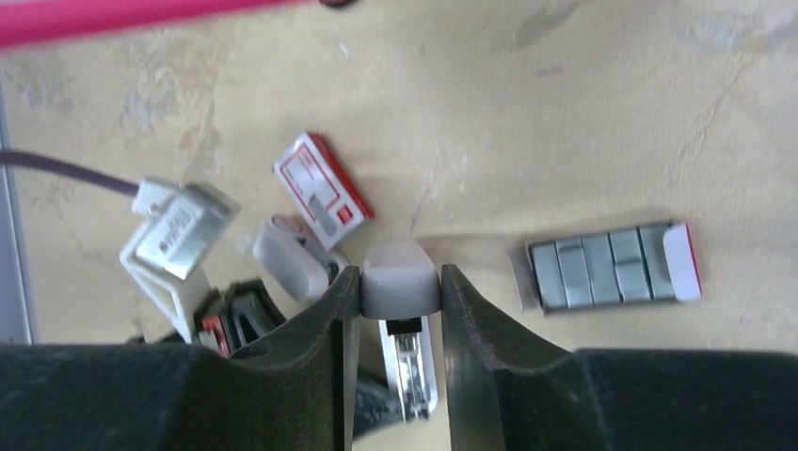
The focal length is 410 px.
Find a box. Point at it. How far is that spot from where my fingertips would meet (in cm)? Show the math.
Where the fingertips would meet: at (402, 274), depth ≈ 15.0 cm
Box: at (330, 202), depth ≈ 25.5 cm
Ahead = object depth - fingertip depth = 25.5 - 15.0 = 10.5 cm
Right of the fingertips ≈ -4.6 cm
Down from the fingertips ≈ -3.4 cm
Distance = √(ahead² + right² + down²) = √(10.5² + (-4.6)² + (-3.4)²) = 12.0 cm
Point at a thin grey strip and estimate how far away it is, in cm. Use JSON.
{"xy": [18, 319], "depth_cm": 48.3}
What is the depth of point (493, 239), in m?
0.232
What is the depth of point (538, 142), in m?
0.215
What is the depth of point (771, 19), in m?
0.171
